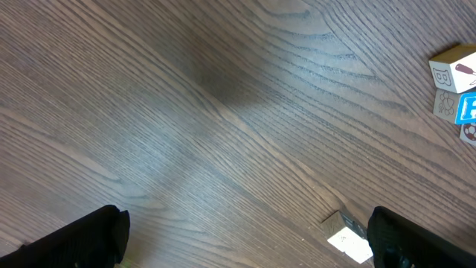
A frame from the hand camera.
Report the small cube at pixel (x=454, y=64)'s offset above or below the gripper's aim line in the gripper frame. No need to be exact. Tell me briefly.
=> It's 4 centimeters up in the gripper's frame.
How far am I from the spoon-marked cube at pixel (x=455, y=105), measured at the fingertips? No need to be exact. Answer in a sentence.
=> The distance from the fingertips to the spoon-marked cube at pixel (x=455, y=105) is 24 centimeters.
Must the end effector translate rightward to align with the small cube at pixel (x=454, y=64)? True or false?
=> True
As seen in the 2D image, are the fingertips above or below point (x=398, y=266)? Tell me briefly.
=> In the 2D image, the fingertips are above point (x=398, y=266).
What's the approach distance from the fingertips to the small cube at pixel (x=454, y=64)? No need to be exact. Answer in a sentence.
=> The forward distance from the fingertips along the tool axis to the small cube at pixel (x=454, y=64) is 14 centimeters.
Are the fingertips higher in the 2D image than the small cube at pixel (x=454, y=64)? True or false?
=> False.
